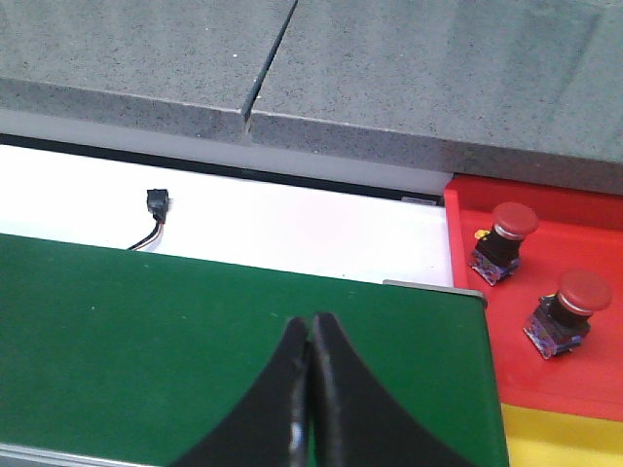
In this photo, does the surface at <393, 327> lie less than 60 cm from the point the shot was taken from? Yes.
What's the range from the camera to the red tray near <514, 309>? 44.5 cm.
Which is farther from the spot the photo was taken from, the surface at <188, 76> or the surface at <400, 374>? The surface at <188, 76>.
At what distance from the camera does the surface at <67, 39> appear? 55.3 cm.
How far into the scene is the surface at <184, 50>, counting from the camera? 55.2 cm.
